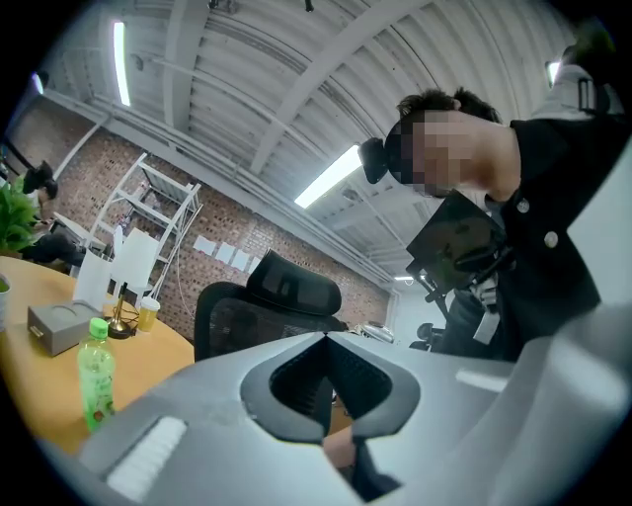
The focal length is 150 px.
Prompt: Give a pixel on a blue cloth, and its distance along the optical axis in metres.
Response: blue cloth not found

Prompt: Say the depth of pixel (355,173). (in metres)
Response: 1.88m

